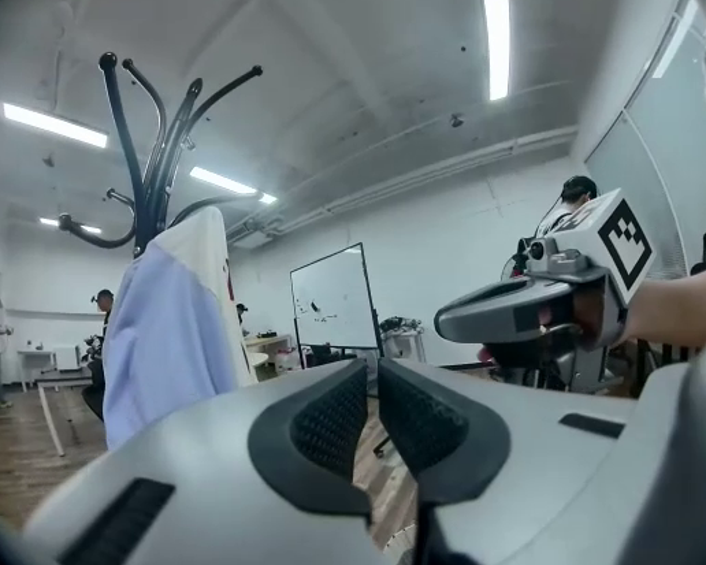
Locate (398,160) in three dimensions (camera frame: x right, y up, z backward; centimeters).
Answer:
(71.3, 193.4, -288.7)

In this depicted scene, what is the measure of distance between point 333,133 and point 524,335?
335.1cm

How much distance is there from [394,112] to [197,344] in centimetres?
333.1

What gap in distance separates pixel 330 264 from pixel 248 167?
243.0cm

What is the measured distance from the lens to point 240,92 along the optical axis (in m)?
1.65

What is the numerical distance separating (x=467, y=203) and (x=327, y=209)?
2125 mm

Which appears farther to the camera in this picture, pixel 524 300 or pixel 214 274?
pixel 214 274

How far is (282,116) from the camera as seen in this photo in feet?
7.06

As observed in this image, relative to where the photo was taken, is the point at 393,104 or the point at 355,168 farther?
the point at 355,168

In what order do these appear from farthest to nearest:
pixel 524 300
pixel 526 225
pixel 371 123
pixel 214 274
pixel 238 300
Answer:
pixel 238 300 > pixel 371 123 > pixel 526 225 > pixel 214 274 > pixel 524 300

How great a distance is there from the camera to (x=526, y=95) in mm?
1487

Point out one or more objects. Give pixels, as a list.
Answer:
- coat rack (144,218)

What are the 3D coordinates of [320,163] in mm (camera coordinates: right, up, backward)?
(-576, 2011, -3159)

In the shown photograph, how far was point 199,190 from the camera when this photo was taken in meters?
2.88

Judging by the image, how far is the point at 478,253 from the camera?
8.094ft

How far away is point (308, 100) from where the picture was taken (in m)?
1.99

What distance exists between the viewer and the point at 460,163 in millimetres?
2157

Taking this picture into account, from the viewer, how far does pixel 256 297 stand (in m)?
4.81
